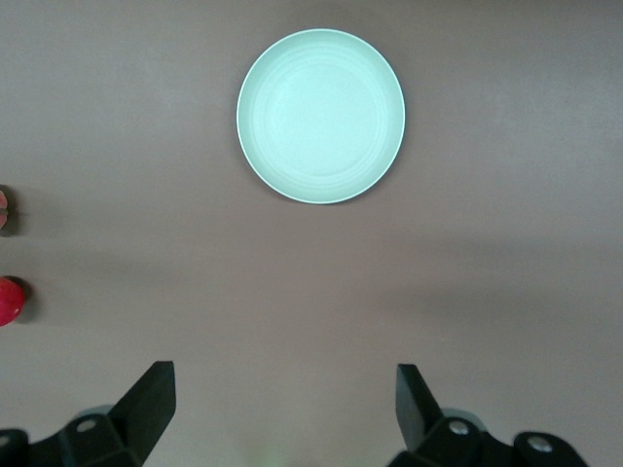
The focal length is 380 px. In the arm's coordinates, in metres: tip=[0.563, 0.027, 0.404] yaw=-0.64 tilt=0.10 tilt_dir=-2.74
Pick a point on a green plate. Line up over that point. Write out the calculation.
Green plate: at (321, 114)
Where the gripper would land: (317, 220)
Gap right in the picture ≈ 0.008 m
Gap up in the picture ≈ 0.152 m
Picture right, in the arm's axes = (cos(yaw), sin(yaw)) = (cos(-0.64), sin(-0.64)) = (0.802, -0.597)
Picture up, in the arm's axes = (-sin(yaw), cos(yaw)) = (0.597, 0.802)
Move = gap right · picture right + gap up · picture up = 0.008 · (0.802, -0.597) + 0.152 · (0.597, 0.802) = (0.097, 0.117) m
Goal = tip + move = (0.563, 0.027) + (0.097, 0.117) = (0.660, 0.144) m
Distance to move = √(0.097² + 0.117²) = 0.152 m
Lined up before moving (within 0.02 m)? 0.152 ≥ 0.02, so no
